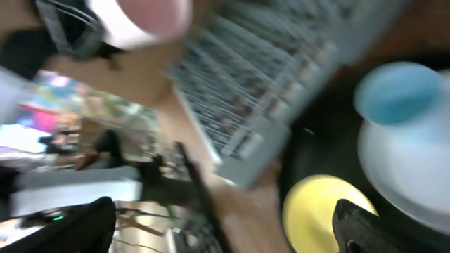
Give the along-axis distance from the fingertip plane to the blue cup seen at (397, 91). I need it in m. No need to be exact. approx. 0.21 metres
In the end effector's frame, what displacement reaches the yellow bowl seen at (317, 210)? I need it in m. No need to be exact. 0.14 metres to the right, then 0.19 metres down, then 0.19 metres forward
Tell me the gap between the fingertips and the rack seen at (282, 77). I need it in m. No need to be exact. approx. 0.31 metres
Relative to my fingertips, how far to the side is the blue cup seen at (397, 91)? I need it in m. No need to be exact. 0.22 metres to the right
